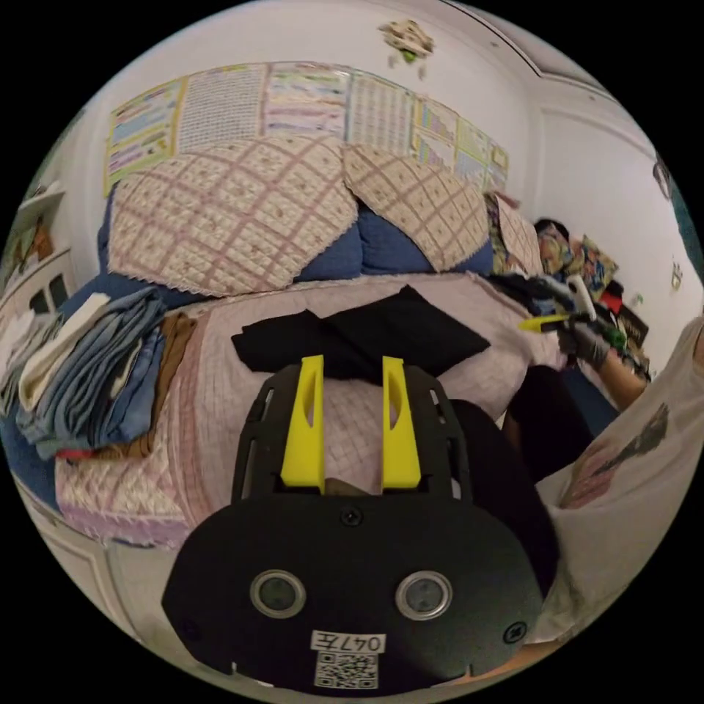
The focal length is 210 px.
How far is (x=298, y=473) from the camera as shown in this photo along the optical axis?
62 millimetres

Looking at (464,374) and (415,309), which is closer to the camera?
(464,374)

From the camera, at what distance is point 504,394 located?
1.620 ft

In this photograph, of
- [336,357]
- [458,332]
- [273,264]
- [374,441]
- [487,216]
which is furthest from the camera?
[487,216]

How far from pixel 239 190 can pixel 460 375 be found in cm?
93.1

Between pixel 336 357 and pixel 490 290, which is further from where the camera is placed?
pixel 490 290

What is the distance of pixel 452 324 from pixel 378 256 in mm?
527

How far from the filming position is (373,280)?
0.908 m

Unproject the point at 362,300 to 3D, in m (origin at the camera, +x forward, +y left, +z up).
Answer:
(0.709, -0.032, 0.200)

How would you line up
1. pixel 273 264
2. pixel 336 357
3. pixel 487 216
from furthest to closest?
pixel 487 216 → pixel 273 264 → pixel 336 357

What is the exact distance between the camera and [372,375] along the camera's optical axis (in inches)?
16.44

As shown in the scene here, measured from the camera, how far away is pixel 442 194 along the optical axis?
2.873 ft

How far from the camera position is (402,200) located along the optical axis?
2.668ft

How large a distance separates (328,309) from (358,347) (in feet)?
0.738

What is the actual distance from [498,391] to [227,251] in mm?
946

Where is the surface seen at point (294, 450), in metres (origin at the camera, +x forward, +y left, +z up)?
(0.069, 0.022, -0.034)

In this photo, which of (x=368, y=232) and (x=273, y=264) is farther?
(x=368, y=232)

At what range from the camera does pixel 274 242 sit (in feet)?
2.098

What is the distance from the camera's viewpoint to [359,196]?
76.1cm

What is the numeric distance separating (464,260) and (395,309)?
808mm

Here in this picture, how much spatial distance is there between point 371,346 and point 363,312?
145 mm

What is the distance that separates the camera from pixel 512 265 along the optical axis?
126.5cm

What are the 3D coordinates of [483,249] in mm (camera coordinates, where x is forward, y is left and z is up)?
(1110, -869, 717)
